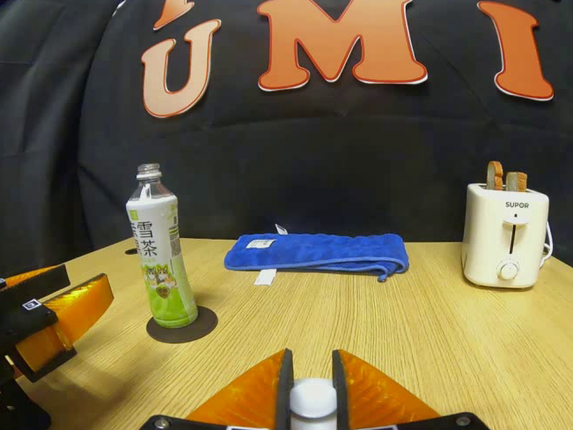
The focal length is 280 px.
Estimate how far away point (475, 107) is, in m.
0.482
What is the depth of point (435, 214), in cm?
60.3
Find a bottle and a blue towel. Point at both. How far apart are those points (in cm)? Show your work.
Bottle: at (151, 206), depth ≈ 25.4 cm
Blue towel: at (316, 252), depth ≈ 52.6 cm
Gap in the image plane ≈ 18.9 cm
Depth gap = 52.6 - 25.4 = 27.2 cm
Total distance = √(gap in the image plane² + depth gap²) = √(18.9² + 27.2²) = 33.1 cm
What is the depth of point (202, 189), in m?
0.720
